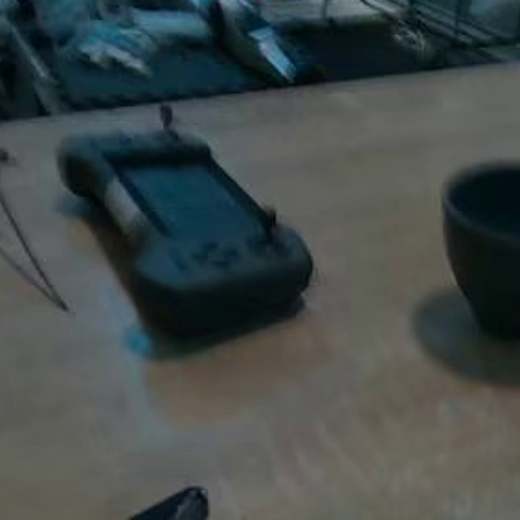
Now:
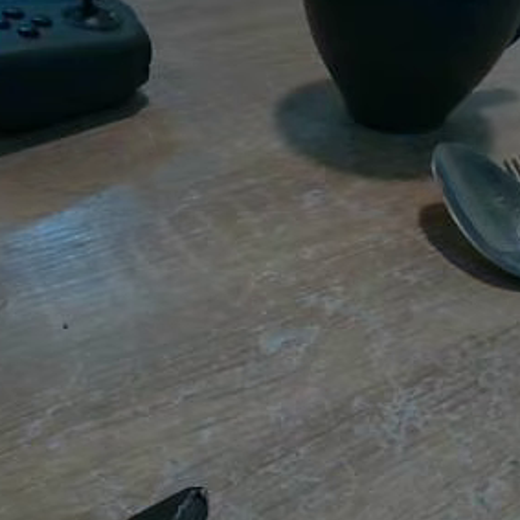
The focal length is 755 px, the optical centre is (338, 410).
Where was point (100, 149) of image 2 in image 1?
[268, 352]
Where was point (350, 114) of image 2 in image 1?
[476, 322]
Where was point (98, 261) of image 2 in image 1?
[269, 460]
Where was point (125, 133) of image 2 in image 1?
[288, 336]
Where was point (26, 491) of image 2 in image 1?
out of view
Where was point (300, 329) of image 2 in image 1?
out of view
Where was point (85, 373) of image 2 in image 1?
out of view
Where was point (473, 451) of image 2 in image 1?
out of view
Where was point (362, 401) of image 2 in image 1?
out of view
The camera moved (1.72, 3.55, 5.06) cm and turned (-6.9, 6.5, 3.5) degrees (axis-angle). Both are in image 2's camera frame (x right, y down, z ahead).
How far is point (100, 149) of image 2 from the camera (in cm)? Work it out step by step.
Same point in image 1: (268, 352)
Lens distortion: small
Without the rotation = (268, 352) rotated by (6.9, -6.5, -3.5) degrees = (172, 265)
Disparity in y = 265 - 149 = 116 px
Pixels from centre = 265 - 410 = -145 px
Depth = (focal length * move down - pixels from centre * move ahead) / disparity = (755 * 3.55 - (-145) * 5.06) / 116 = (2680.25 - (-733.7)) / 116 = 3413.95 / 116 = 29.4 cm
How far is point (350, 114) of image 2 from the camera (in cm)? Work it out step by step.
Same point in image 1: (476, 322)
Lens distortion: small
Without the rotation = (476, 322) rotated by (6.9, -6.5, -3.5) degrees = (382, 224)
Disparity in y = 224 - 114 = 110 px
Pixels from centre = 224 - 410 = -186 px
Depth = (focal length * move down - pixels from centre * move ahead) / disparity = (755 * 3.55 - (-186) * 5.06) / 110 = (2680.25 - (-941.16)) / 110 = 3621.41 / 110 = 32.9 cm
